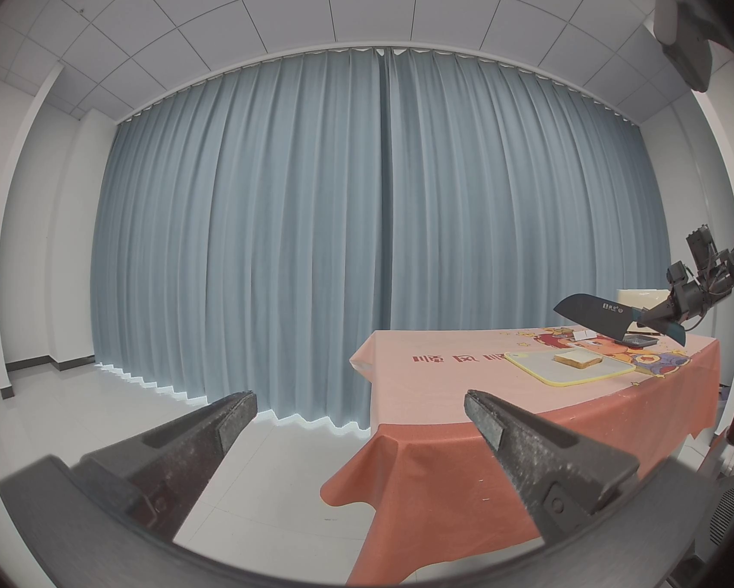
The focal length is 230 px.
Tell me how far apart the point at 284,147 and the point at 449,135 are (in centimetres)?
110.9

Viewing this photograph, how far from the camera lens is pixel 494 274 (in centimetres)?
125.8

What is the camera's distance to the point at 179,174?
1.28m

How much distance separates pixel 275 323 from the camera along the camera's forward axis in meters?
1.30

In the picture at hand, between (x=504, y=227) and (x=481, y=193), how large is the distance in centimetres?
26.0

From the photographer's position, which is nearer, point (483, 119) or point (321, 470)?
point (321, 470)

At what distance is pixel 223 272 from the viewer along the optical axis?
4.289 ft

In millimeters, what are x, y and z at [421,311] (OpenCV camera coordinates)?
(313, 99, 1289)

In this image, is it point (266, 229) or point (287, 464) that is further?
point (266, 229)

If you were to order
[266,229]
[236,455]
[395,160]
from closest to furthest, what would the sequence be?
[236,455]
[395,160]
[266,229]

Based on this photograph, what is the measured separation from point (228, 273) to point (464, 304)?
149.2cm

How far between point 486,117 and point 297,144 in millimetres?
1379

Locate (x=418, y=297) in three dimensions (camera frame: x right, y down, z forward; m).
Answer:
(0.295, 0.022, 1.290)

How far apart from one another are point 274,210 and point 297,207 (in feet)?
0.51

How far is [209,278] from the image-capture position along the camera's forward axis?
131.2cm

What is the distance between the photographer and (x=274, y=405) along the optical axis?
1.37m

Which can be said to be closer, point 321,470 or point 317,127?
point 321,470

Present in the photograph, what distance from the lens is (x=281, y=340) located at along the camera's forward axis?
1326 mm

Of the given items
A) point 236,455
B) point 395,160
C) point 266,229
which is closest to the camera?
point 236,455

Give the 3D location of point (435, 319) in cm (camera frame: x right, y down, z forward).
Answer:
(40.6, 15.3, 131.2)

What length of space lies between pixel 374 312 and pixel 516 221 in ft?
3.50

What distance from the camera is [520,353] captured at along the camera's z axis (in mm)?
471

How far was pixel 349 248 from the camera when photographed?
50.05 inches
